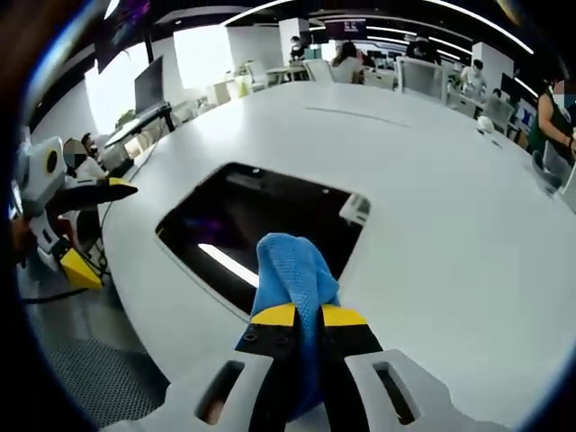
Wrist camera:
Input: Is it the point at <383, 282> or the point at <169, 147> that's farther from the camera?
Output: The point at <169, 147>
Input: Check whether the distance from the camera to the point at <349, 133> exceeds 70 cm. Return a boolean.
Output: False
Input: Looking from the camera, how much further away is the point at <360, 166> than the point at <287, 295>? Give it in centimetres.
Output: 13.9 cm
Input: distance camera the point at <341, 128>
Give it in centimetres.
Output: 34.6 cm
